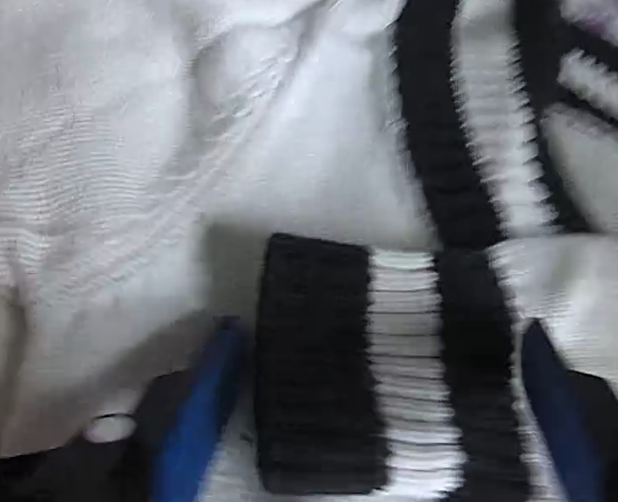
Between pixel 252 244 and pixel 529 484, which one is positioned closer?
pixel 529 484

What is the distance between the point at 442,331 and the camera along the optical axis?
0.113 metres

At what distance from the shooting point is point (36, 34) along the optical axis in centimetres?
13.1

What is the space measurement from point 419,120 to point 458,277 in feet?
0.205

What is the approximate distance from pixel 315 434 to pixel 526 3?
7.27 inches

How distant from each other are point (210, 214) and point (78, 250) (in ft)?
0.111

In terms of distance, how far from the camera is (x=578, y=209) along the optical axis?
162 mm

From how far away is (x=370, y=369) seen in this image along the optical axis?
10.7cm

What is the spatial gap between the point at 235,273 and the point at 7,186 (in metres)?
0.060

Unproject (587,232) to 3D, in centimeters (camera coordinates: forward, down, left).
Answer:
(15.7, -0.5, -9.2)

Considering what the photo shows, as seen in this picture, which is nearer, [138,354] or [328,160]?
[138,354]

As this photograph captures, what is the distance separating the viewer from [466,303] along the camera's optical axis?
0.117 metres

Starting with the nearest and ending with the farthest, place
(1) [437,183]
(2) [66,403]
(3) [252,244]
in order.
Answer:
(2) [66,403] → (3) [252,244] → (1) [437,183]

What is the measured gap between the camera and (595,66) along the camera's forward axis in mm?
196

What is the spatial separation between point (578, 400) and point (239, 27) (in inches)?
5.44

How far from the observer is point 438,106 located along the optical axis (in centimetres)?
16.3

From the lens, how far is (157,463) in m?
0.076

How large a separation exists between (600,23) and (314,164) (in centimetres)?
17.4

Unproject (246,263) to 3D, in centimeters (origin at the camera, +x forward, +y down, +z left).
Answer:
(12.4, 0.3, 1.5)

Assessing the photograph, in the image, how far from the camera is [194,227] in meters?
0.123

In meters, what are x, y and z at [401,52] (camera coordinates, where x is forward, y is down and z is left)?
(0.172, -0.070, -0.032)

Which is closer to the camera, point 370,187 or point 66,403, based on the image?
point 66,403

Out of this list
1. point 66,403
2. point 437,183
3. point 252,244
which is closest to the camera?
point 66,403
